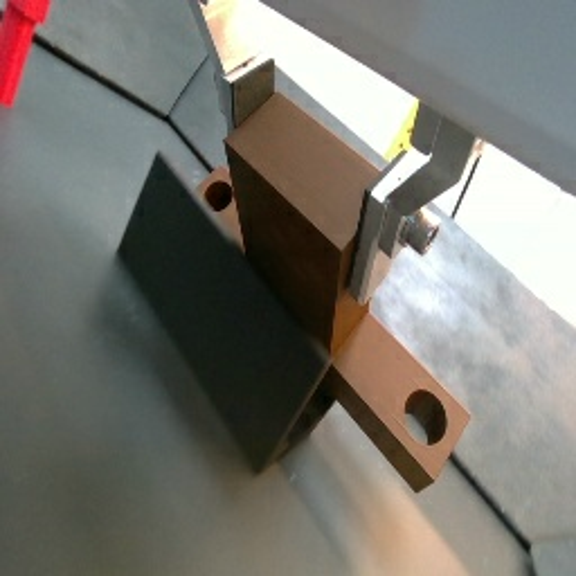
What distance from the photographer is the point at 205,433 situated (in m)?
0.144

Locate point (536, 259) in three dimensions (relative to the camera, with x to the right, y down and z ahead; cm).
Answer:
(34.2, -3.1, 46.7)

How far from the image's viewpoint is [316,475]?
0.567 ft

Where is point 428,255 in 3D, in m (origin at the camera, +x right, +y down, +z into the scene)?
(0.173, -0.031, 0.414)

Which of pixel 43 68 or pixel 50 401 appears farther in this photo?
pixel 43 68

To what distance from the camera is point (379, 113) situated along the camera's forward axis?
2.208 feet

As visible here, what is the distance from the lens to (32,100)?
25.5 centimetres

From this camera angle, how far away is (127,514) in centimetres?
10.2

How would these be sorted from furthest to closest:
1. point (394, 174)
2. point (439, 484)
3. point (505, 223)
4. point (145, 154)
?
point (505, 223) → point (145, 154) → point (439, 484) → point (394, 174)

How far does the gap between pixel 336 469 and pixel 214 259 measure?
4.18 inches

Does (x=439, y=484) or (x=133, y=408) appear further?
(x=439, y=484)

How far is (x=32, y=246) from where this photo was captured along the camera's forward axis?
15.1 centimetres

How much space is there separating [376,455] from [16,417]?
0.197 metres

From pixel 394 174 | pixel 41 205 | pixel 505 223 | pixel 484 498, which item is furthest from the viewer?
pixel 505 223

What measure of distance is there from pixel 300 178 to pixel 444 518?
204 millimetres

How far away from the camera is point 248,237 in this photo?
0.517 feet

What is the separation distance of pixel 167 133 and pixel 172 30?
132 mm

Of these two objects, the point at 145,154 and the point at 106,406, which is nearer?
the point at 106,406

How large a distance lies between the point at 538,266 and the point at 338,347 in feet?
1.420

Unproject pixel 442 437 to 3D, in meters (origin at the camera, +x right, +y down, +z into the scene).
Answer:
(0.073, 0.050, 0.160)

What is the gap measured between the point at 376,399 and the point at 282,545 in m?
0.065

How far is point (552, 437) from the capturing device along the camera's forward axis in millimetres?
326

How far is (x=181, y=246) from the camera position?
0.557 ft
